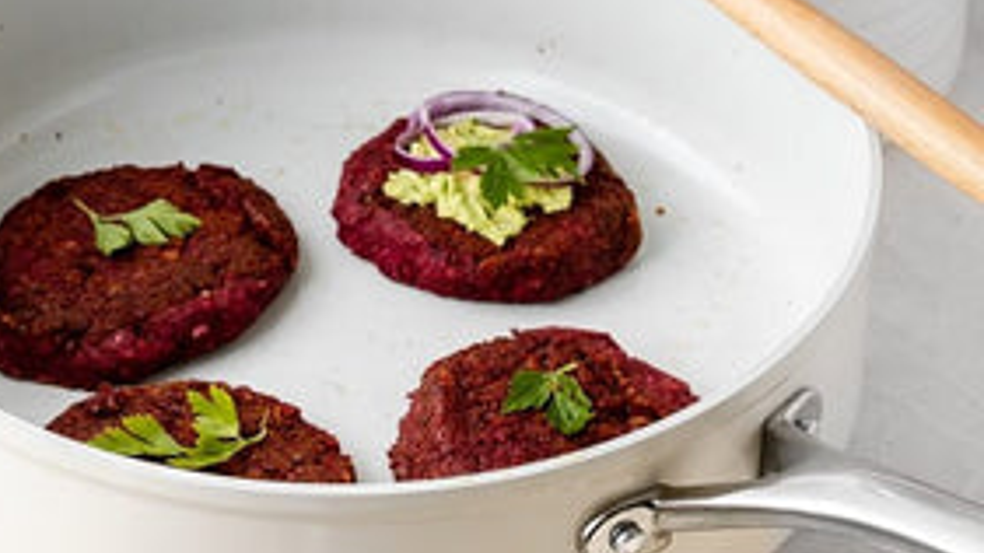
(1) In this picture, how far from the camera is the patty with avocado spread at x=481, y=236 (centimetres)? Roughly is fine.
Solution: roughly 122 cm
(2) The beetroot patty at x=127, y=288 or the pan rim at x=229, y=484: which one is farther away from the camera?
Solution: the beetroot patty
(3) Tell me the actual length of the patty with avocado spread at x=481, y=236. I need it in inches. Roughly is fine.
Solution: roughly 3 in
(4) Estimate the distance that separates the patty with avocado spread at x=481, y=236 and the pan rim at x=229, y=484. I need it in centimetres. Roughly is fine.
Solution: roughly 22 cm
